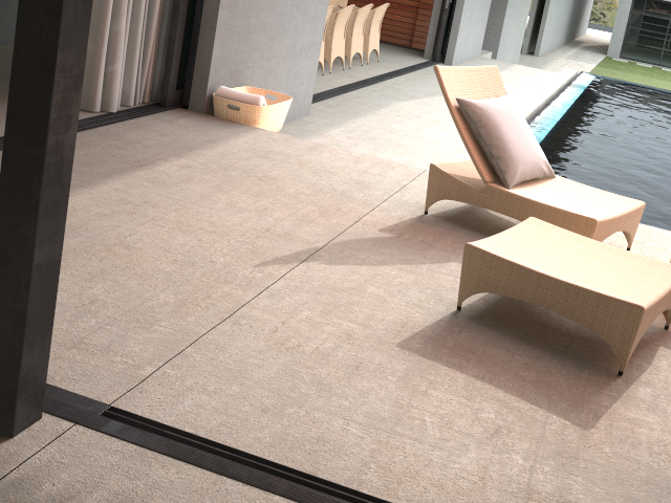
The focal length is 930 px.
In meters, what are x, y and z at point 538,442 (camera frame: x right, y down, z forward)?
(0.64, 0.60, 3.01)

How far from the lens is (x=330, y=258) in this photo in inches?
169

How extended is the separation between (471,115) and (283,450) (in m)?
2.71

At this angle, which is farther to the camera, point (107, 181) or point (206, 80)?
point (206, 80)

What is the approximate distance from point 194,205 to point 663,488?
8.65 feet

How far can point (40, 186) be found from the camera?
234 cm

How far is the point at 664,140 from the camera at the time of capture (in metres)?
10.9

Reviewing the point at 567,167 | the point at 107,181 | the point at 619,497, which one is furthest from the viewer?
the point at 567,167

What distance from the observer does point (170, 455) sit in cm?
260

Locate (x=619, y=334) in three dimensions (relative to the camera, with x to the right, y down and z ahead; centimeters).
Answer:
(108, 32, 354)

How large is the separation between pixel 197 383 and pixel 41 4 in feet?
4.33

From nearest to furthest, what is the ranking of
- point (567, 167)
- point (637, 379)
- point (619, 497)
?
1. point (619, 497)
2. point (637, 379)
3. point (567, 167)

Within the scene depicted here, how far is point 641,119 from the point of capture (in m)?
12.2

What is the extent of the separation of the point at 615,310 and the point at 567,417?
54 centimetres

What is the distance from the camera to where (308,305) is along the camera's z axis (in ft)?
12.3

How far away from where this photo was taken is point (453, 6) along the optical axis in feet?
46.0

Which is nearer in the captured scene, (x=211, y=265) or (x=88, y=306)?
(x=88, y=306)

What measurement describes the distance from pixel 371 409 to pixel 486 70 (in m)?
2.93

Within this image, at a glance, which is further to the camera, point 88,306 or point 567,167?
point 567,167

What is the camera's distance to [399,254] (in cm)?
449

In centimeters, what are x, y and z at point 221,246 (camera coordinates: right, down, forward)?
(-50, -3, 419)

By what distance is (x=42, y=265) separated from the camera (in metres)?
2.45

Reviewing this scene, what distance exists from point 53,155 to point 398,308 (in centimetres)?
185
